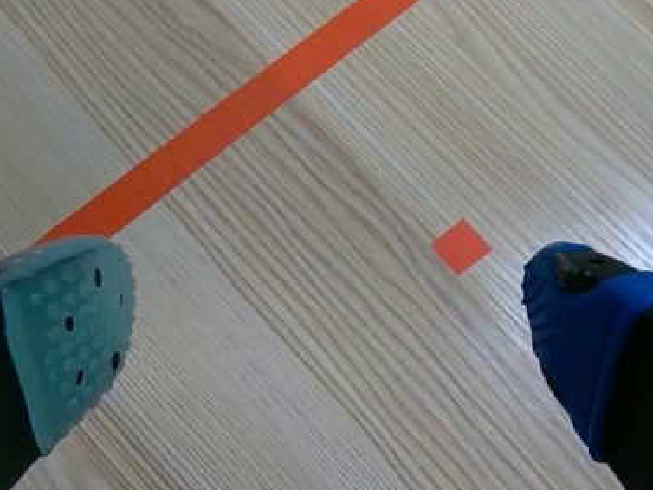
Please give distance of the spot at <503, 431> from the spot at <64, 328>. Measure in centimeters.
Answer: I'd say 21.6 centimeters.
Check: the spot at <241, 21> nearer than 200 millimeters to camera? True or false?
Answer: False.
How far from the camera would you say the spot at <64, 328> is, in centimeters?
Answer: I'd estimate 10.8 centimeters.
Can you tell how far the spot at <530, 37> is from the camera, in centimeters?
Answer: Roughly 32.9 centimeters.
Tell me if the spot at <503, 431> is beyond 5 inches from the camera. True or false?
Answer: True.
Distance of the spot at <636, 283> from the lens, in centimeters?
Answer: Approximately 9.7 centimeters.
